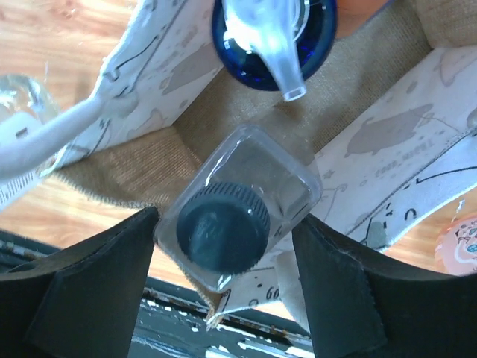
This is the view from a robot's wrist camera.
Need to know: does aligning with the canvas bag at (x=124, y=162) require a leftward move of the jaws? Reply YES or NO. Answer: YES
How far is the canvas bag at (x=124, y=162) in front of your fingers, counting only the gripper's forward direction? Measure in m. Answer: Roughly 0.041 metres
